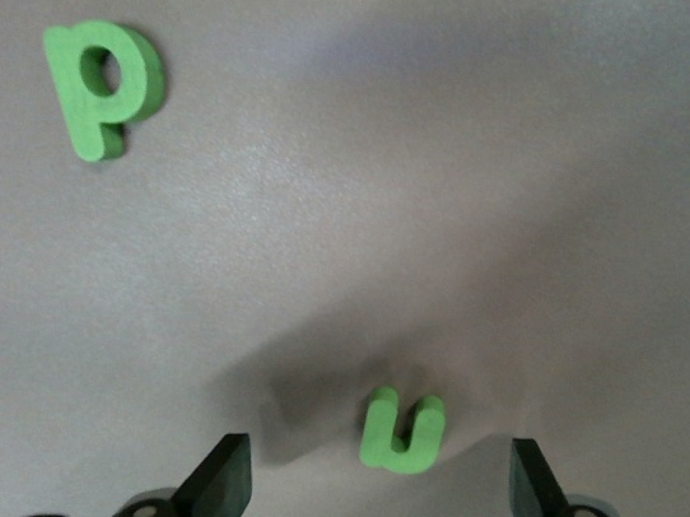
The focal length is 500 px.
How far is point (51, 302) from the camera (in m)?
0.15
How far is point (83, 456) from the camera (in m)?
0.16
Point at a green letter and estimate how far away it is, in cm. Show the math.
Pixel: (94, 111)
Edges: (58, 99), (161, 69)
Apparent size = √((161 − 58)² + (99 − 69)²) = 107 px
Physical size ≈ 2.6 cm
Distance = focal length × physical size / apparent size = 500 × 2.6 / 107 = 12.1 cm
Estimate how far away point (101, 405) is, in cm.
15.7
